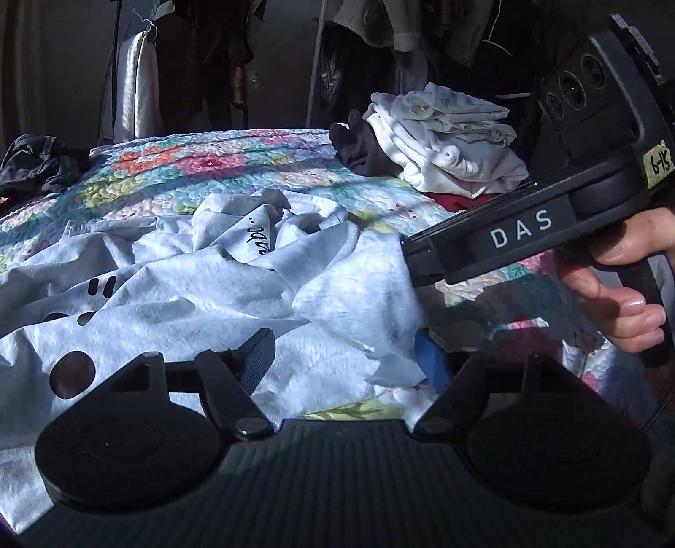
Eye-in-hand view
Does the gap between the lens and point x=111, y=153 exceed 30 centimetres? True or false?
True.
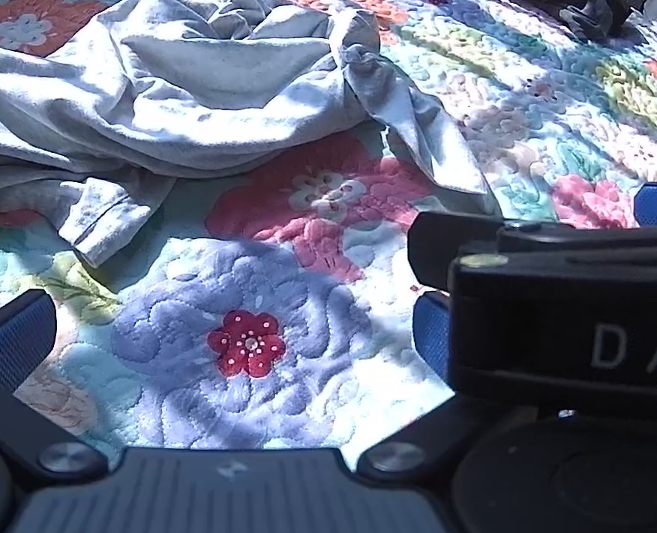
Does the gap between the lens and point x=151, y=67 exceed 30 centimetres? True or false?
True.
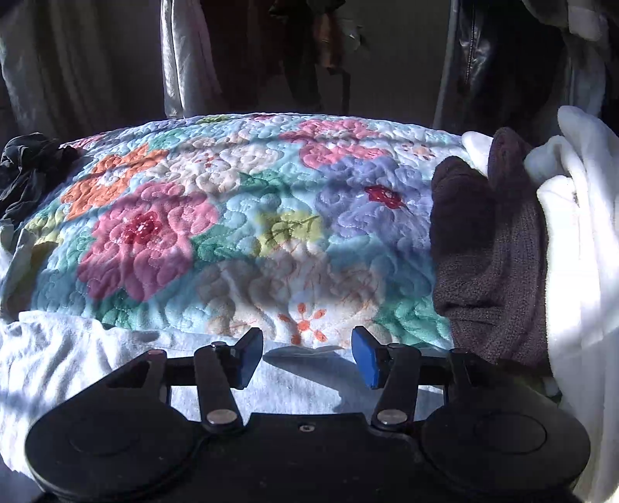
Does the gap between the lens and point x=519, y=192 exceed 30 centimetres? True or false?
False.
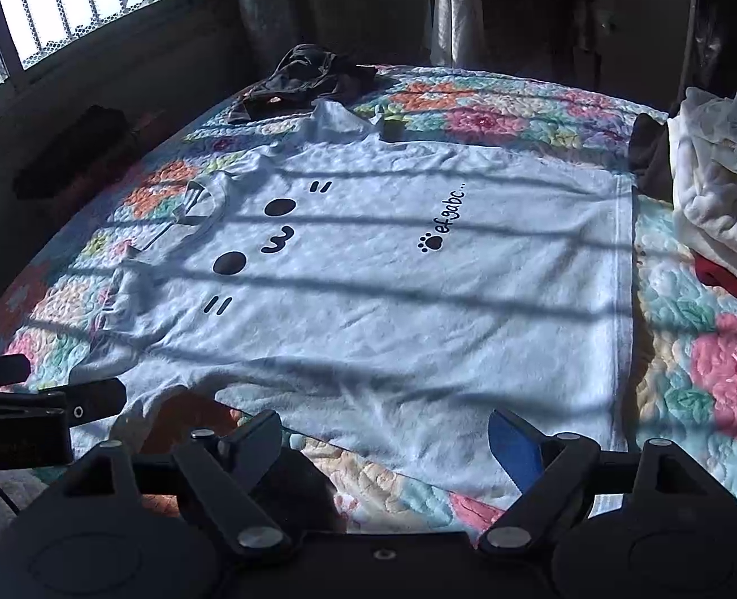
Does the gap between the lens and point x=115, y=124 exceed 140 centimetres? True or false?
False.
